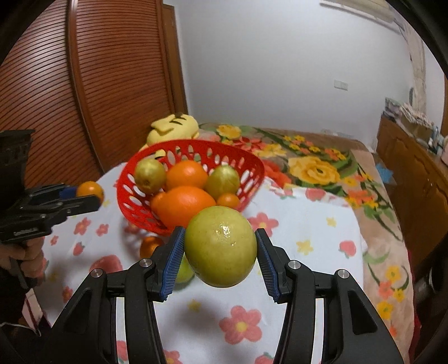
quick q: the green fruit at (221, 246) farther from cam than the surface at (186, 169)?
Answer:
No
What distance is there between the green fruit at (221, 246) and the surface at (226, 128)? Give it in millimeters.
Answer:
Approximately 1333 mm
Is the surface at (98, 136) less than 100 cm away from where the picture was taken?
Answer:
Yes
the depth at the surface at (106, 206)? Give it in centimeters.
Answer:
Approximately 34.6 cm
